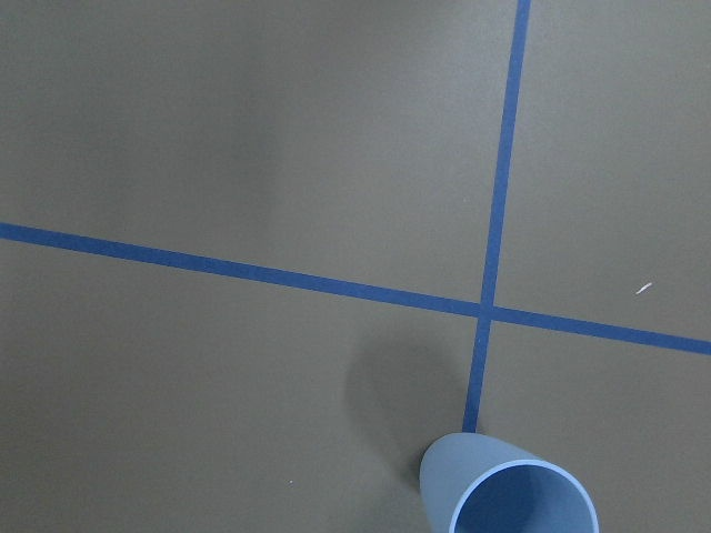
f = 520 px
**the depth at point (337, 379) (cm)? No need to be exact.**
Roughly 35 cm

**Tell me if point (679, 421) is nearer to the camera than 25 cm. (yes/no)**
No

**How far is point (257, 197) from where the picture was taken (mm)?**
Roughly 347 mm

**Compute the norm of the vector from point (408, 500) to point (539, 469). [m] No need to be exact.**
Roughly 0.10 m

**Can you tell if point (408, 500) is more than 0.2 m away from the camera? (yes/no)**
Yes

